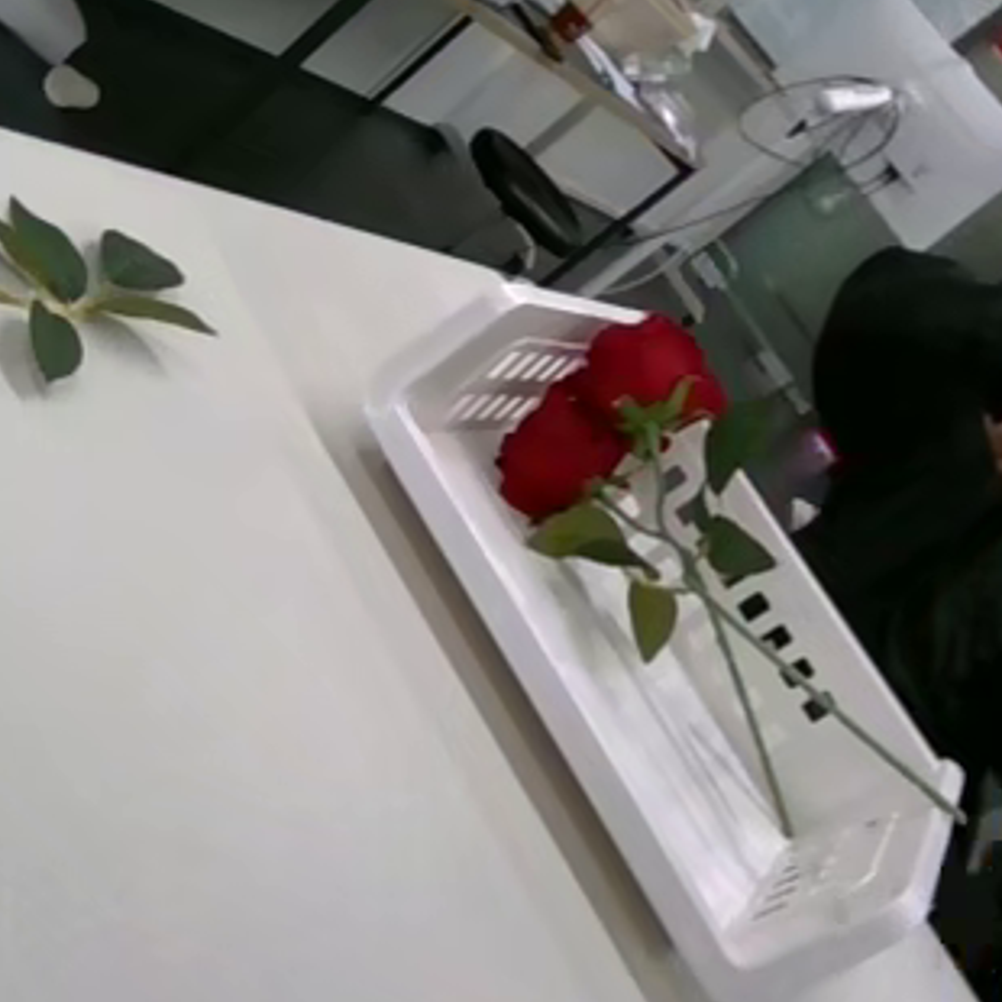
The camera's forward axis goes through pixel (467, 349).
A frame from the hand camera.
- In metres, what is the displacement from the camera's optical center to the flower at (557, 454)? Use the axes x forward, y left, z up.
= [0.769, -0.054, -0.063]
